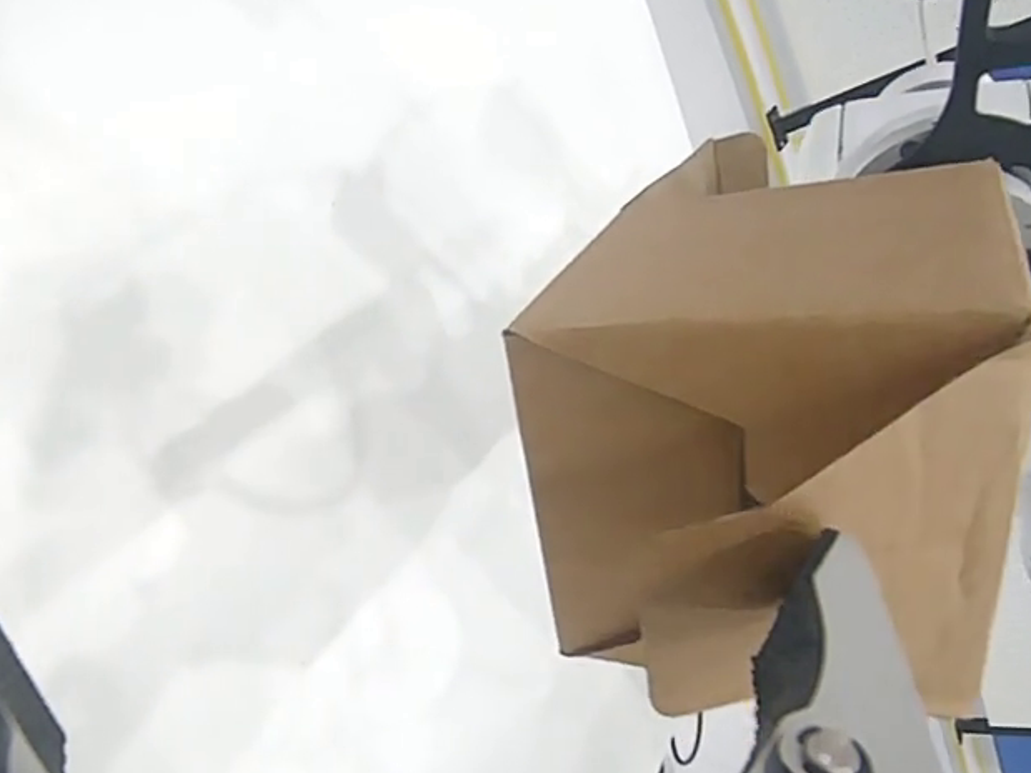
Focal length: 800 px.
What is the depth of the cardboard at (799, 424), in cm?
12.8
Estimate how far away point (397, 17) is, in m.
0.39
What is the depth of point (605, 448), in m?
0.15
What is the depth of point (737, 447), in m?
0.14
